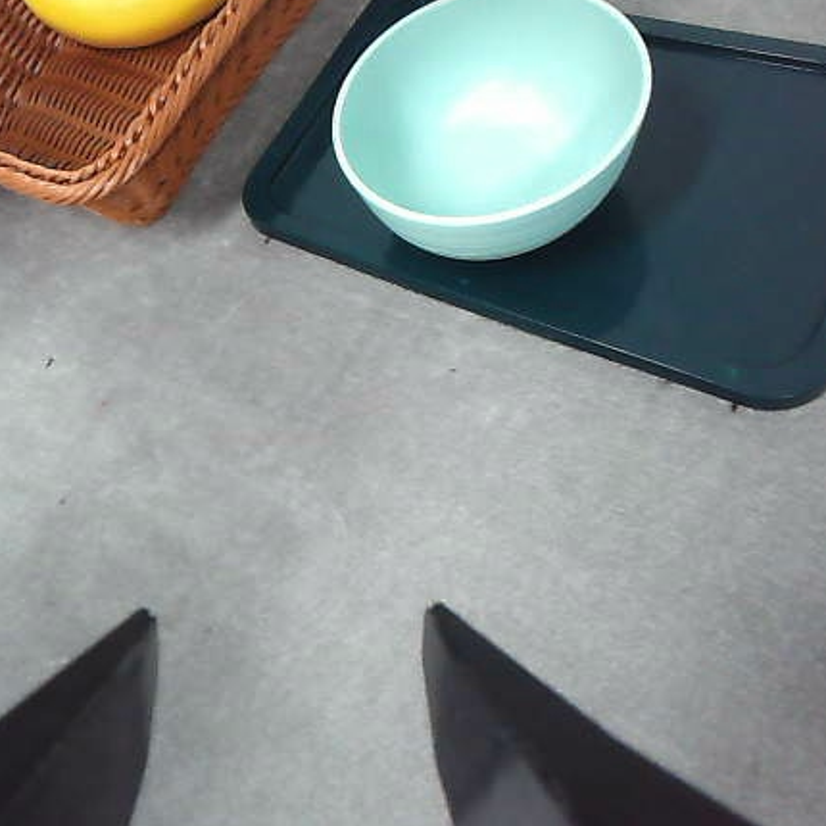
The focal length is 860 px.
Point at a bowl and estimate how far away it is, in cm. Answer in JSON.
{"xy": [498, 114], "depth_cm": 38.4}
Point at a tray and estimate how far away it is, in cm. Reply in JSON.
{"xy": [732, 260], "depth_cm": 33.5}
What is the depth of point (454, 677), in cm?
10.2
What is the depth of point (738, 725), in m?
0.272
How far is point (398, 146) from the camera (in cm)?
37.6
